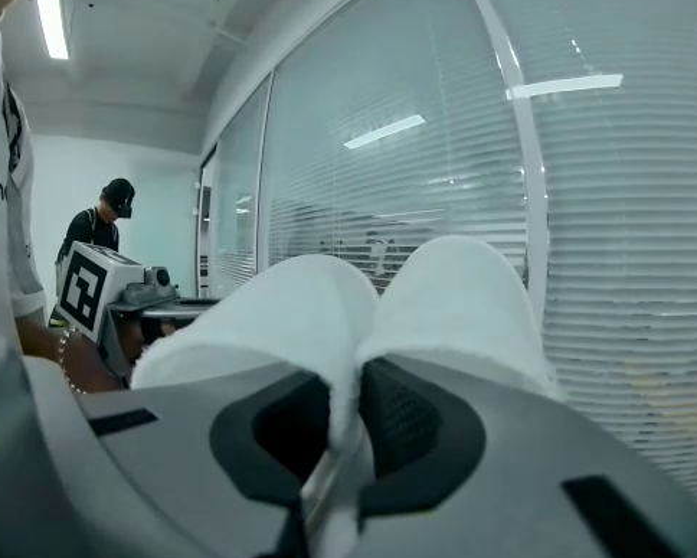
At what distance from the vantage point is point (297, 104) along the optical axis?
29.05 inches

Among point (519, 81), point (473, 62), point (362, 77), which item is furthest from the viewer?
point (362, 77)

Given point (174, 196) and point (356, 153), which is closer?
point (356, 153)

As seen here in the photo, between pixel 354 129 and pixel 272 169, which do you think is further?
pixel 272 169

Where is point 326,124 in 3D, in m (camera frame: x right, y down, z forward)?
(-0.082, -0.533, 0.639)

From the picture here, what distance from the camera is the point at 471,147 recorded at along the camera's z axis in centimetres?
36.6

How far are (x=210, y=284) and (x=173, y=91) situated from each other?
2.464 m

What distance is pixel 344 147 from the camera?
0.598 meters

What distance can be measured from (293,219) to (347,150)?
0.339m

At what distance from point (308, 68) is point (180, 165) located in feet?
7.286

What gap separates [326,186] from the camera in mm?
667

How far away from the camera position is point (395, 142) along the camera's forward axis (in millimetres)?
485

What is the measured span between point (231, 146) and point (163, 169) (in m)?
1.383

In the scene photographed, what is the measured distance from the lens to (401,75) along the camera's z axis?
43.4 cm

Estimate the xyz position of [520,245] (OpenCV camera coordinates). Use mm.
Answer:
(322, -52, 339)

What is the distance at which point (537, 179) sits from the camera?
0.944 ft

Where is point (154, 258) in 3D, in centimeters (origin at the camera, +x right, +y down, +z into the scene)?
(-213.1, -14.7, 194.3)

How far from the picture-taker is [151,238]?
1892 mm

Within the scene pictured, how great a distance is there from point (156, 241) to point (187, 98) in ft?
5.922

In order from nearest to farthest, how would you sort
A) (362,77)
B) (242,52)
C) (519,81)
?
(519,81)
(362,77)
(242,52)

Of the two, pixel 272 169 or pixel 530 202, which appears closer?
pixel 530 202

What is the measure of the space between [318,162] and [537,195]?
2.113ft

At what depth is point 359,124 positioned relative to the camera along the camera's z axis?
552 mm
